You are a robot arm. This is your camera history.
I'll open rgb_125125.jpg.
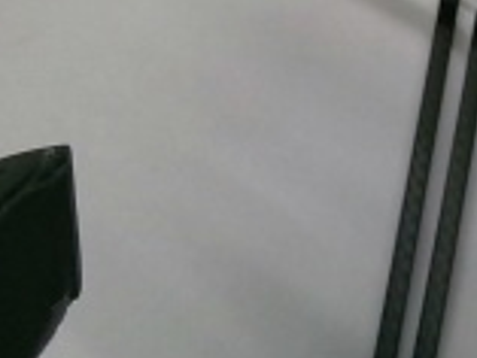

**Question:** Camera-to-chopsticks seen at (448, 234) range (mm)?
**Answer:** 157

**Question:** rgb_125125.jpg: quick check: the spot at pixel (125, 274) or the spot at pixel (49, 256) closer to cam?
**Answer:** spot at pixel (49, 256)

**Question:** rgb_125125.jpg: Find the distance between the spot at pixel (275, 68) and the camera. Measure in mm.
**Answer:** 189

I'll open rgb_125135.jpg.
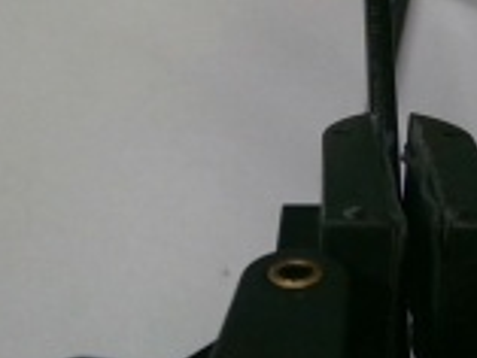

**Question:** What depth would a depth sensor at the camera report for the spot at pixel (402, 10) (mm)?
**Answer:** 198

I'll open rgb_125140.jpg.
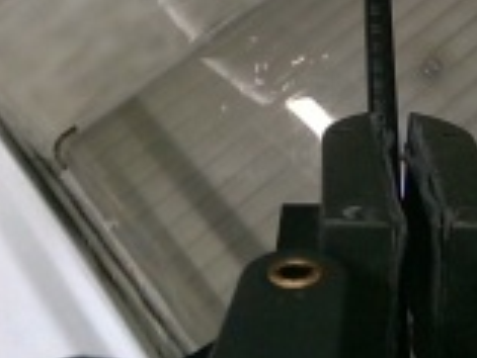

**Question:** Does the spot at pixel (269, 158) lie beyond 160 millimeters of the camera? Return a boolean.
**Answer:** true

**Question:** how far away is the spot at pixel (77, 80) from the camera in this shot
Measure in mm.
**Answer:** 246

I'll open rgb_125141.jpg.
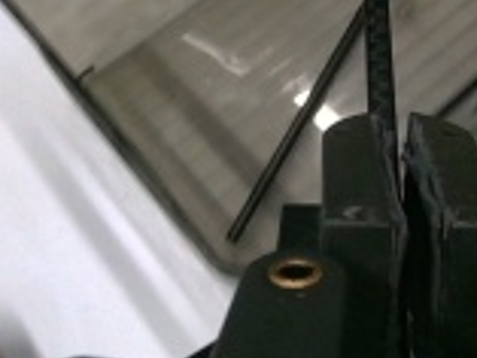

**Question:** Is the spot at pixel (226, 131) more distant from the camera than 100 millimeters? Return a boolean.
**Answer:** true

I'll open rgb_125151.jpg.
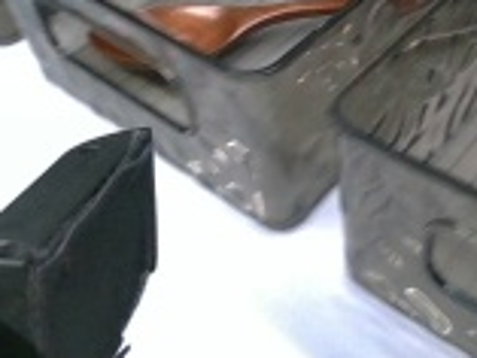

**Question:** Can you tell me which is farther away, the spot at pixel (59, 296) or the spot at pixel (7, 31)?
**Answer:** spot at pixel (7, 31)

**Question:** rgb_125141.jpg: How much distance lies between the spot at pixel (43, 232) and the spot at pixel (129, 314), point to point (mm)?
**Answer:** 51

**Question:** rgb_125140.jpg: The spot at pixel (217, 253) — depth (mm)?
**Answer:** 229

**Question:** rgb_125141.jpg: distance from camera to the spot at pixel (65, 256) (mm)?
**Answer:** 259

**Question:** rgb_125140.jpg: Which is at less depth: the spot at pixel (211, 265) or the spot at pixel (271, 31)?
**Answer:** spot at pixel (211, 265)

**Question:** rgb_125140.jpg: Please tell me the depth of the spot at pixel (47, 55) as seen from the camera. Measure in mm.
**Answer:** 230

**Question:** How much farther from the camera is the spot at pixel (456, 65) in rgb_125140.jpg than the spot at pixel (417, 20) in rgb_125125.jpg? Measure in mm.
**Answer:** 52

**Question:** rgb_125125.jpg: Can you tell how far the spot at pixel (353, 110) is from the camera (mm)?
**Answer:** 178

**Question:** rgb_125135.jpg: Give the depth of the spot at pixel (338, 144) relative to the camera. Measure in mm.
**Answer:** 91

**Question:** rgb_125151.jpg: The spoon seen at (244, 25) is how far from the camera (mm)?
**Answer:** 293

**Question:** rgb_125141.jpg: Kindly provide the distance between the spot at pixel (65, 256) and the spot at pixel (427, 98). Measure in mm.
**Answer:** 149

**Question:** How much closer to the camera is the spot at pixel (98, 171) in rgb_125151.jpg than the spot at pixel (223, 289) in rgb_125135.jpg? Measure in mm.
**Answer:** 89

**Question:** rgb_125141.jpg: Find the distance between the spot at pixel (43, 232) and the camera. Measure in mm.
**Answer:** 266

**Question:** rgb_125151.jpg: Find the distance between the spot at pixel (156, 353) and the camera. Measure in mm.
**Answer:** 216

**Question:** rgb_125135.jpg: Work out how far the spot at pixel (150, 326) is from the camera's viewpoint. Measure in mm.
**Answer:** 171

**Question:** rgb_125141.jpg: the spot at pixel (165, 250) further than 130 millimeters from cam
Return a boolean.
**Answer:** true

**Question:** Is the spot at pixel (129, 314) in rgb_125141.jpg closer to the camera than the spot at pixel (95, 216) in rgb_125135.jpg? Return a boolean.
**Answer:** false

